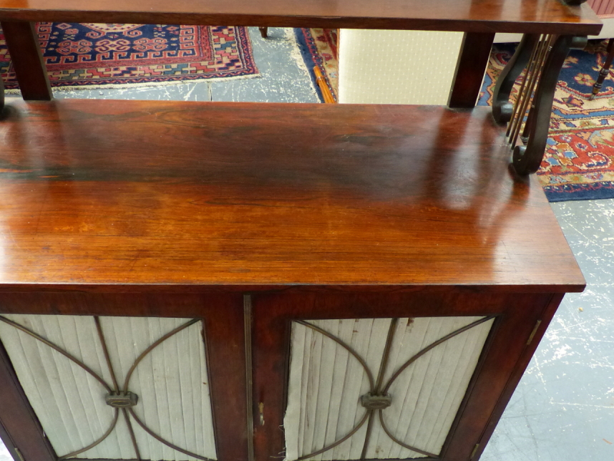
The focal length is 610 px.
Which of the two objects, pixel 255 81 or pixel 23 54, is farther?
pixel 255 81

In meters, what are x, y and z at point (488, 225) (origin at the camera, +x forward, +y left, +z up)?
(1.06, -0.31, 0.01)

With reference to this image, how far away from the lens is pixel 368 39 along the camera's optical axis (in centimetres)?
161

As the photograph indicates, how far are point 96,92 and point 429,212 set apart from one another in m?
1.79

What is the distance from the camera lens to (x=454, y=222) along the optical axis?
3.47 ft

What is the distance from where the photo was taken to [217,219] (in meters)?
1.03

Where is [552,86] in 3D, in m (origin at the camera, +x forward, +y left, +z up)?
(1.05, -0.42, 0.25)

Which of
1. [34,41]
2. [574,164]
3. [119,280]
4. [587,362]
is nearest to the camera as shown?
[119,280]

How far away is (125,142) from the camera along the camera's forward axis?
1180 millimetres

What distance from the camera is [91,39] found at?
9.10 feet

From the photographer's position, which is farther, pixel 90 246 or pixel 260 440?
pixel 260 440

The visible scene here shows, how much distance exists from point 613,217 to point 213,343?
64.2 inches

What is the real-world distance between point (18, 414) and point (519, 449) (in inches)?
45.6

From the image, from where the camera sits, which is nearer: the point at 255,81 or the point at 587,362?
the point at 587,362

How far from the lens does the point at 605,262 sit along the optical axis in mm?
1963

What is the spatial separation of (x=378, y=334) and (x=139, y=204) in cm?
47

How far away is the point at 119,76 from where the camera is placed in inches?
99.7

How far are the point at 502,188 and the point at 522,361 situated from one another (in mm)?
317

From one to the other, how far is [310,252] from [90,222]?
1.21ft

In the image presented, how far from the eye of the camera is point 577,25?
3.00 feet

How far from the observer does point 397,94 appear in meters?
1.70

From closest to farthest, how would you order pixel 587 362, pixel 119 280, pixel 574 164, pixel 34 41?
pixel 119 280, pixel 34 41, pixel 587 362, pixel 574 164

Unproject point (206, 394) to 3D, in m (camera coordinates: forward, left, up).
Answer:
(1.14, 0.19, -0.31)
